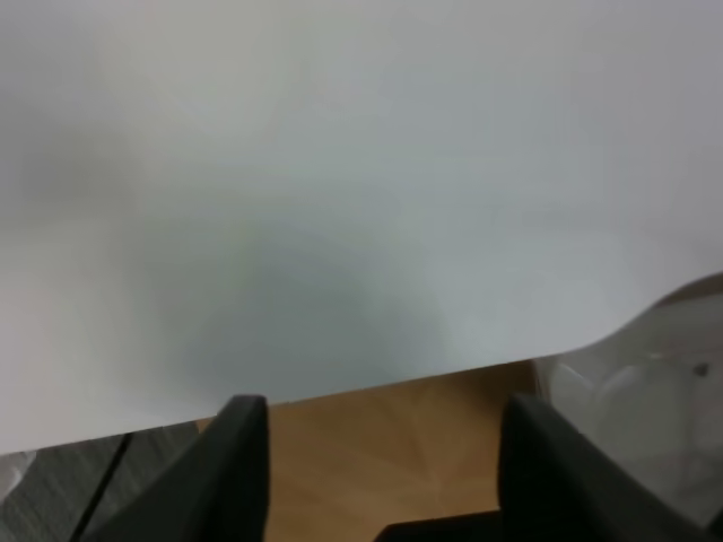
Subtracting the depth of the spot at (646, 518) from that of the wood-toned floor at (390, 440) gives 60.7 centimetres.
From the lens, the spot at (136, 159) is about 25.0 centimetres away.
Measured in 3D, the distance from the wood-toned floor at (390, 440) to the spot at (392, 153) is 48.9 centimetres.
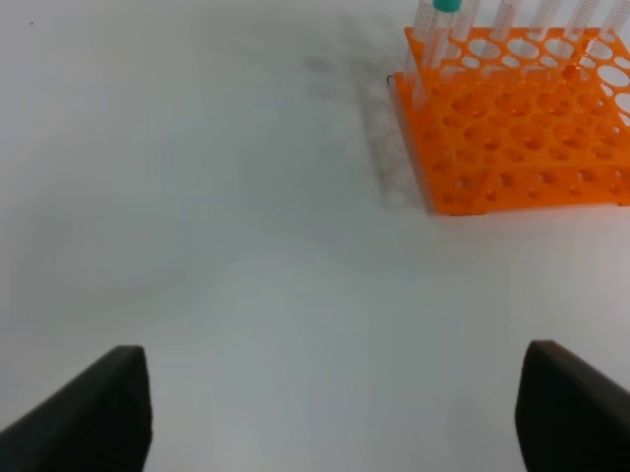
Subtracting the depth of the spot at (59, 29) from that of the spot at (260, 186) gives -8.0 centimetres.
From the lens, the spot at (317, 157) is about 45.4 centimetres away.
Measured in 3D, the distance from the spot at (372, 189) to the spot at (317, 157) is 5.0 centimetres.
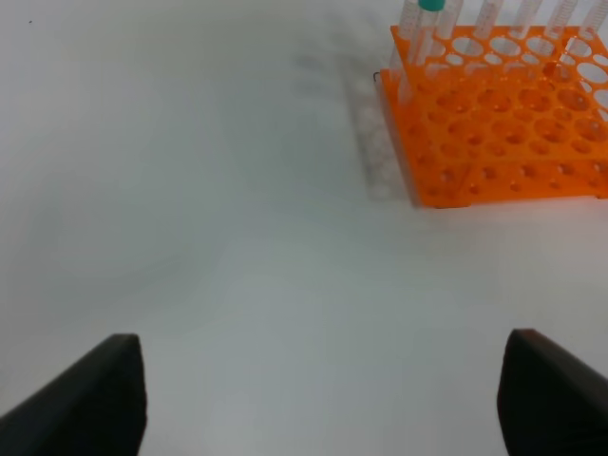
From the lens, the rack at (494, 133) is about 45.8 centimetres away.
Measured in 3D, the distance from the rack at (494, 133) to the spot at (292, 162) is 16.2 centimetres.
